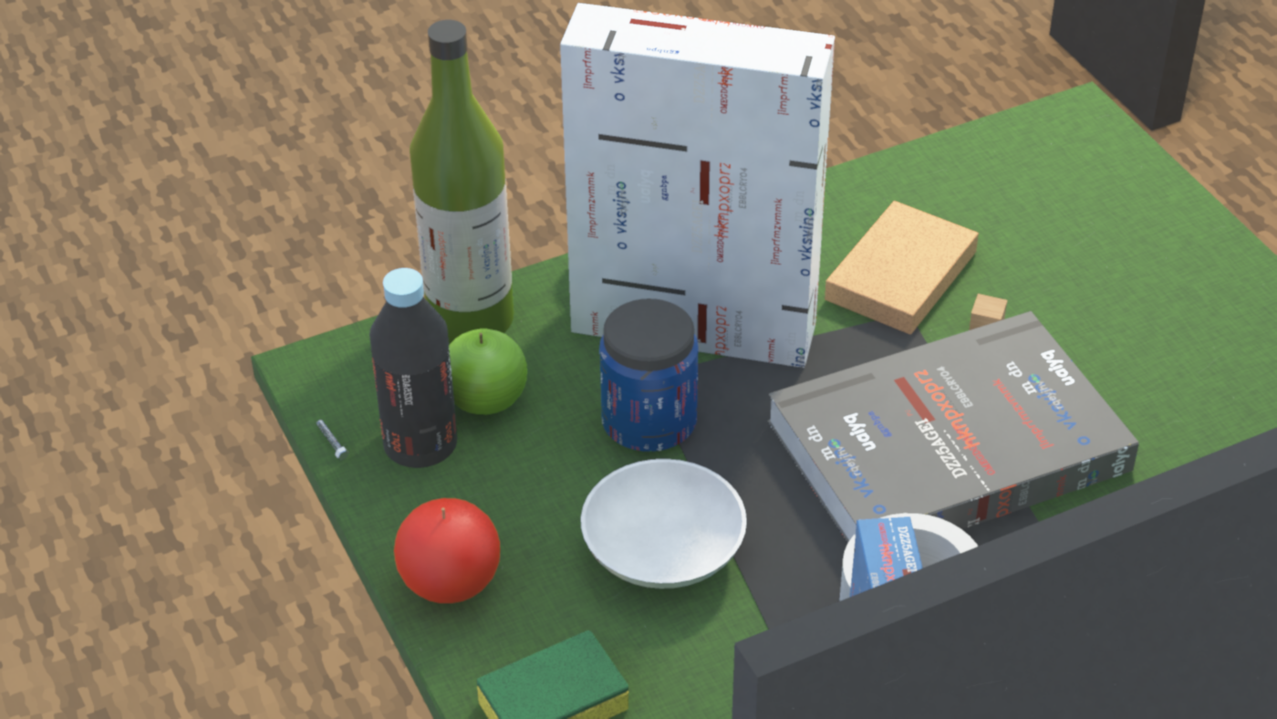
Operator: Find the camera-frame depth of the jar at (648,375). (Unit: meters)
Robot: roughly 1.74 metres
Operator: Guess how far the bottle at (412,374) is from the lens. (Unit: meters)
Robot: roughly 1.72 metres
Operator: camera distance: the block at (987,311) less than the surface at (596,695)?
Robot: nope
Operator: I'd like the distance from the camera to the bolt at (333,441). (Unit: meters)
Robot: roughly 1.81 metres
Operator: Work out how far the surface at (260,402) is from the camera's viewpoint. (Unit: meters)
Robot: roughly 3.07 metres
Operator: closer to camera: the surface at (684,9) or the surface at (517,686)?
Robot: the surface at (517,686)
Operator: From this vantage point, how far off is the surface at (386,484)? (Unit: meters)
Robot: roughly 1.78 metres
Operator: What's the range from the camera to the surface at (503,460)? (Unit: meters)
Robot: roughly 1.80 metres
